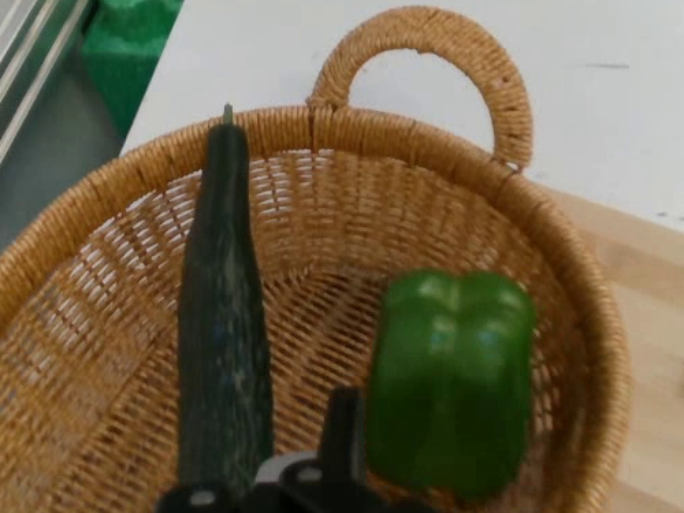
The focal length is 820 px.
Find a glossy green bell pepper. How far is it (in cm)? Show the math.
Pixel: (450, 372)
Endpoints: (445, 488), (455, 276)
Size in the image = sqrt((455 - 445)^2 + (488 - 276)^2) = 212 px
Real size: about 8.4 cm
Distance = focal length * real size / size in the image = 820 * 8.4 / 212 = 32.5 cm
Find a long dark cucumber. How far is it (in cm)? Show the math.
Pixel: (226, 393)
Endpoints: (179, 300), (263, 300)
Size in the image = 263 - 179 = 84 px
Real size: about 3.2 cm
Distance = focal length * real size / size in the image = 820 * 3.2 / 84 = 31.2 cm
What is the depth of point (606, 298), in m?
0.316
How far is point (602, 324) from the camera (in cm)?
31.3
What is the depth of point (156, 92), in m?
0.537
